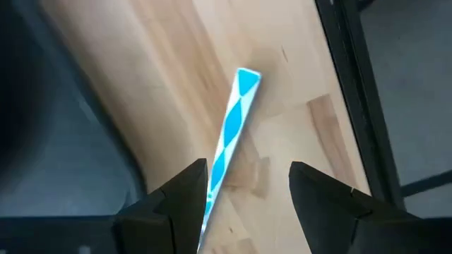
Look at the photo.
distance gripper fingertips→the utensil handle at (229, 137)?
(A) 4.5 cm
(B) 12.2 cm
(C) 7.4 cm
(A)
